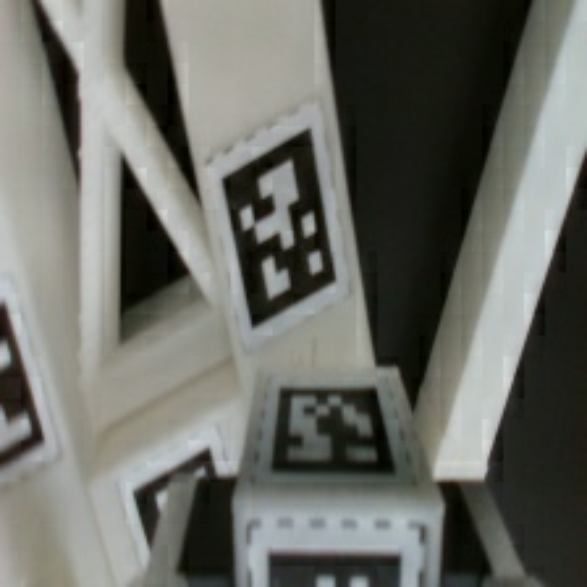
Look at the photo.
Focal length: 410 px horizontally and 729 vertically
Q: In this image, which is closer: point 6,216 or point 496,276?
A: Point 6,216 is closer.
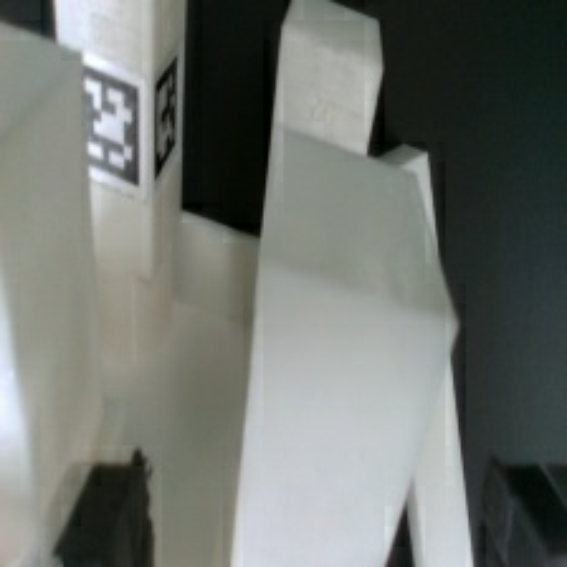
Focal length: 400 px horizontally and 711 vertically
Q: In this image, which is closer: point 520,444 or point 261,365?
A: Point 261,365 is closer.
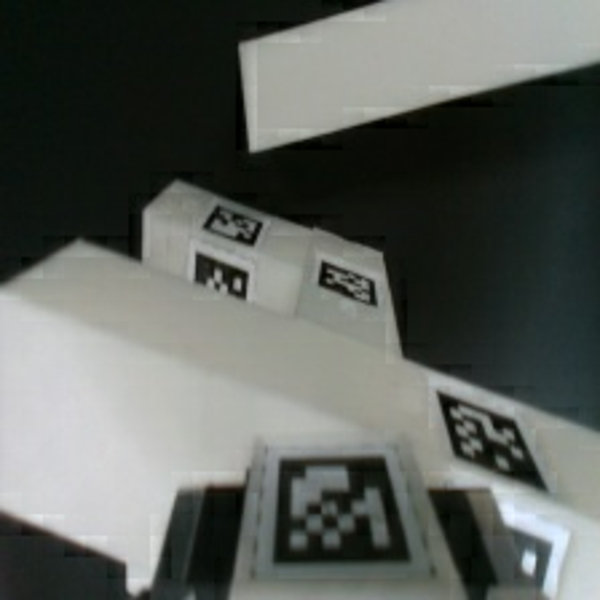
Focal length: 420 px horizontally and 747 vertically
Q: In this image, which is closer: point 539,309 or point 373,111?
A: Point 373,111 is closer.
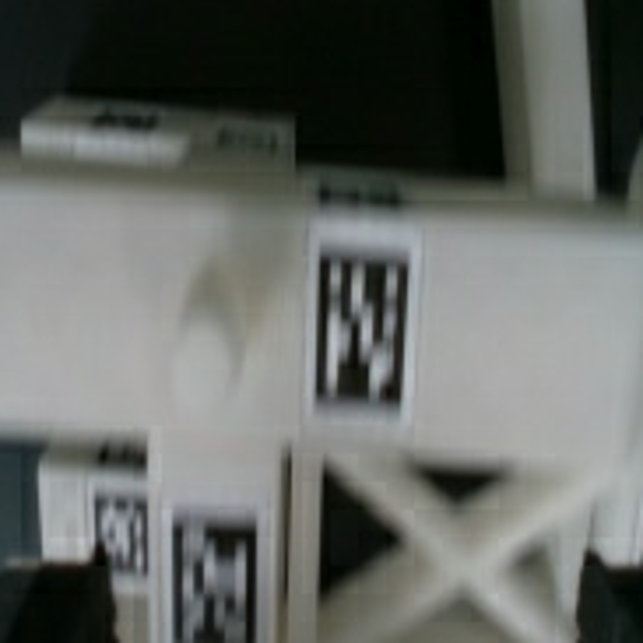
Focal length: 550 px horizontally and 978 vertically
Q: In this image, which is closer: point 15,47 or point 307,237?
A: Point 307,237 is closer.
